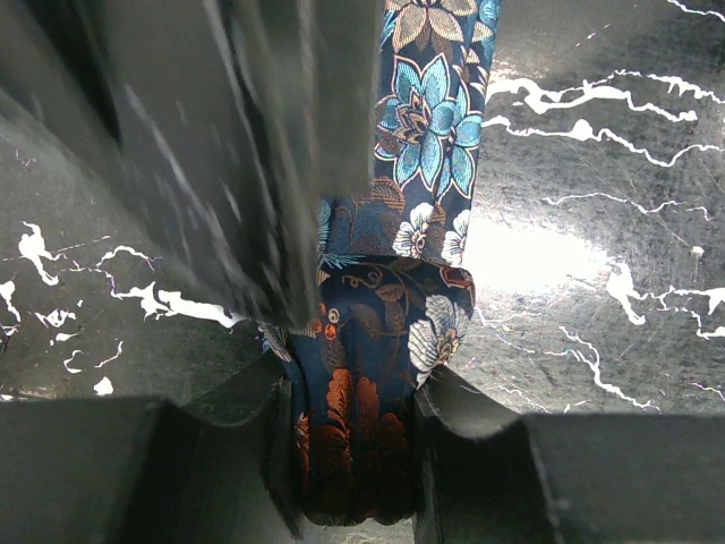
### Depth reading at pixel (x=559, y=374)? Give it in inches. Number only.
6.2

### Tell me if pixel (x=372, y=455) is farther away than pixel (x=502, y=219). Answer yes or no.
No

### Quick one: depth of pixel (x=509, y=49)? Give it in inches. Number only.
6.0

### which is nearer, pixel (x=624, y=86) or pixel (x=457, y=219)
pixel (x=457, y=219)

